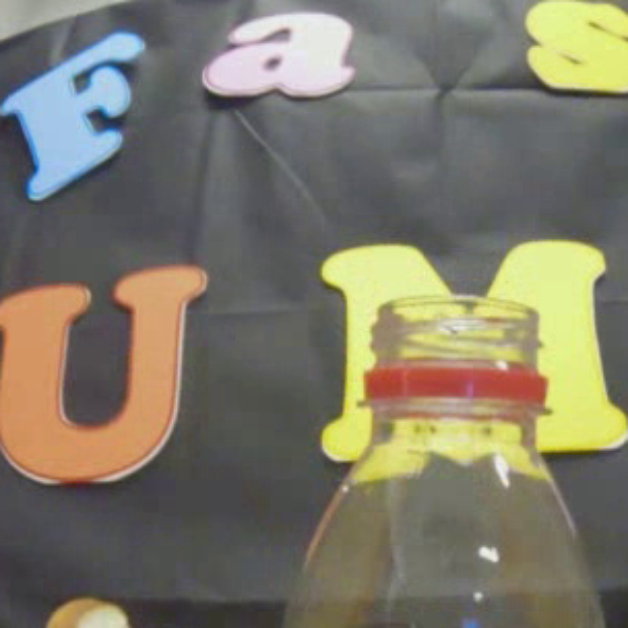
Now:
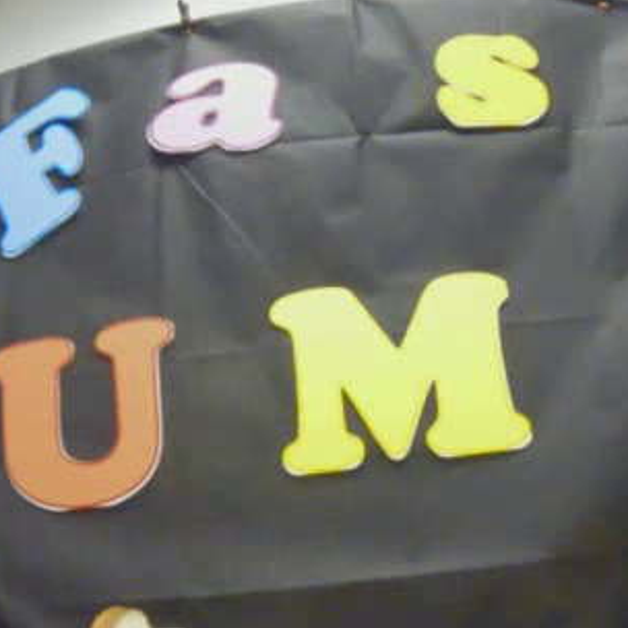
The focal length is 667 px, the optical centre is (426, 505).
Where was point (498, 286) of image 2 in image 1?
[594, 257]
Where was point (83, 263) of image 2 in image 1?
[115, 207]
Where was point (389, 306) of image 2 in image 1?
[464, 271]
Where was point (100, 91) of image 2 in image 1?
[157, 37]
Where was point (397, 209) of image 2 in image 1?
[479, 169]
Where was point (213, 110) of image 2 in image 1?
[278, 56]
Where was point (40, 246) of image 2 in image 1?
[70, 189]
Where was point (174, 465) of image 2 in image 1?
[189, 438]
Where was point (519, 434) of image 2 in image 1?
[612, 431]
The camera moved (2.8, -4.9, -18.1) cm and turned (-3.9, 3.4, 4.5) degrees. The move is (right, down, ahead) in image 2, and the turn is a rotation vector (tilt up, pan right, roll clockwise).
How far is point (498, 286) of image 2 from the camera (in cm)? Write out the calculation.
Match in image 1: (594, 257)
Lens distortion: too large to triangulate
Depth: about 90.3 cm
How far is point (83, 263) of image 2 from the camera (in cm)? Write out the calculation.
Match in image 1: (115, 207)
Lens distortion: too large to triangulate
Depth: about 87.7 cm
